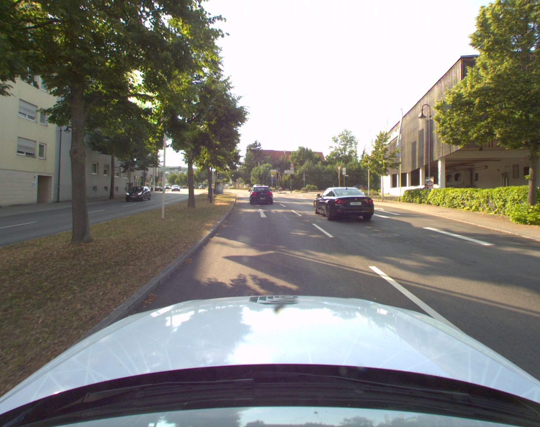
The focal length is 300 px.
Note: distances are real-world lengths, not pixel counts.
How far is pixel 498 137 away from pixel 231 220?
10.8 meters

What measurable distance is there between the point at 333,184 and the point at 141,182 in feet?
133

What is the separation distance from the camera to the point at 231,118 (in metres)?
15.3

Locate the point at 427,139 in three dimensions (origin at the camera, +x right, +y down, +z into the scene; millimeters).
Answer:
(12722, -5937, 23756)

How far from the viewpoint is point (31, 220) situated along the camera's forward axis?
14004 mm

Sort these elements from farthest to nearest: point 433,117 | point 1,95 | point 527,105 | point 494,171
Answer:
point 494,171
point 433,117
point 527,105
point 1,95

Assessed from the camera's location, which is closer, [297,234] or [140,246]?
[140,246]

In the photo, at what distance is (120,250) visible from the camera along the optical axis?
646cm

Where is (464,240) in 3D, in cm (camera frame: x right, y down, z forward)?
(515, 69, 803)

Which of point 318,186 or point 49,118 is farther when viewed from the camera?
point 318,186

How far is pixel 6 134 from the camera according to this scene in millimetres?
19224

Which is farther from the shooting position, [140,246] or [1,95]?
[140,246]

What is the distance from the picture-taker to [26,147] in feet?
69.7

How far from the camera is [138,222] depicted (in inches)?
446

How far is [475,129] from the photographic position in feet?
38.3

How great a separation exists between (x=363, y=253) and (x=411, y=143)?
25.9 metres

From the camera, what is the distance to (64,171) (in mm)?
26210

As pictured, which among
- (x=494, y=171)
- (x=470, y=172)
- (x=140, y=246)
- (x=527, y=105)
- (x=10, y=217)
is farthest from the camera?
(x=470, y=172)

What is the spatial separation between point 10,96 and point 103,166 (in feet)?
112

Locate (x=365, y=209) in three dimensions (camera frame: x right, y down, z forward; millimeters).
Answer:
(3648, -194, 11533)

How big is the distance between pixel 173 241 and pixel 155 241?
0.46 metres

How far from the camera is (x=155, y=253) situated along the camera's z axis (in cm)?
626

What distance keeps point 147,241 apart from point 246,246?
240cm
